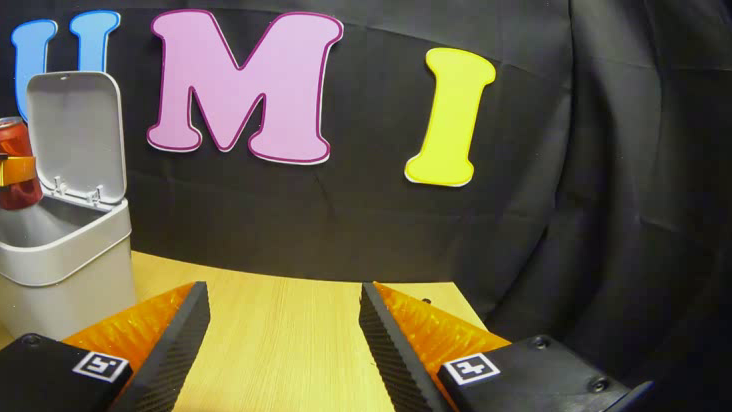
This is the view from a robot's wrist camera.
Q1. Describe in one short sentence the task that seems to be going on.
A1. A red can seems to be getting dropped into a small bin by another gripper.

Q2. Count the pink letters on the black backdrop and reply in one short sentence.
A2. There is one pink letter on the backdrop.

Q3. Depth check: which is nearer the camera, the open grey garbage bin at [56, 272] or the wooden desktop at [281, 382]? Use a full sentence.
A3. Of the wooden desktop at [281, 382] and the open grey garbage bin at [56, 272], the one nearer the lens is the open grey garbage bin.

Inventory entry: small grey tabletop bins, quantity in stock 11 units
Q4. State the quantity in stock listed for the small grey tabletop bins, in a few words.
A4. 11 units

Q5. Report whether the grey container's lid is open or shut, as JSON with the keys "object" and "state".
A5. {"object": "grey container's lid", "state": "open"}

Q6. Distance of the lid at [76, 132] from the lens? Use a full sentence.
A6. The distance from the camera to the lid at [76, 132] comes out to 26.3cm.

